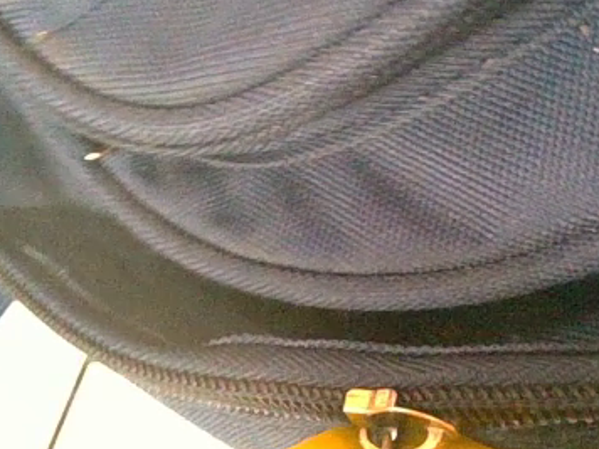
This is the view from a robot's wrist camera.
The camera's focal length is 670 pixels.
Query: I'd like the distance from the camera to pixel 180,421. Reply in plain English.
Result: From the lens, pixel 180,421 is about 180 millimetres away.
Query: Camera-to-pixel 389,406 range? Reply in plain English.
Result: From the viewpoint of this photo, pixel 389,406 is 87 millimetres away.
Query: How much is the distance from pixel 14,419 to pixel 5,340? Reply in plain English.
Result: The estimated distance from pixel 5,340 to pixel 14,419 is 23 millimetres.
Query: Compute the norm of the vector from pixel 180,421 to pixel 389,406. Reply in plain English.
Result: The distance from pixel 180,421 to pixel 389,406 is 106 millimetres.
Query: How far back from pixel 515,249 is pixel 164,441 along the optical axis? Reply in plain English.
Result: Depth-wise, pixel 164,441 exceeds pixel 515,249 by 88 millimetres.
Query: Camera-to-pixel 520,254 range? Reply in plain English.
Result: Pixel 520,254 is at a depth of 93 millimetres.
